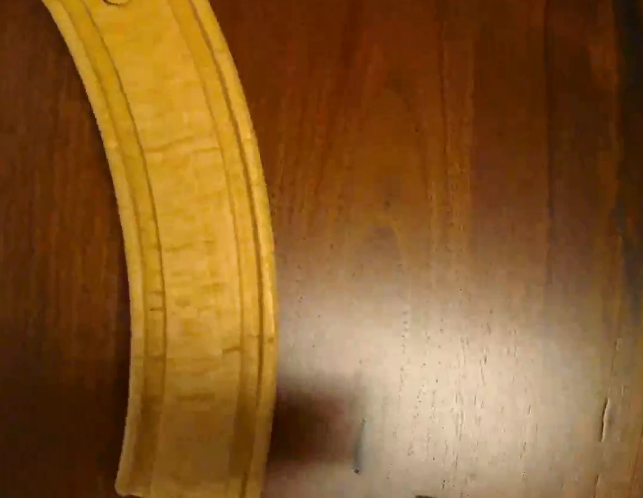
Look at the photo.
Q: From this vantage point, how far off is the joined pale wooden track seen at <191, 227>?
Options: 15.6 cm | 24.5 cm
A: 15.6 cm
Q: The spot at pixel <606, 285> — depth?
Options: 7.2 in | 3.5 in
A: 7.2 in
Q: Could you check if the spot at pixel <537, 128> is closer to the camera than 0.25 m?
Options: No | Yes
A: Yes
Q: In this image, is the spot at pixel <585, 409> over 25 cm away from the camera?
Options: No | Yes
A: No
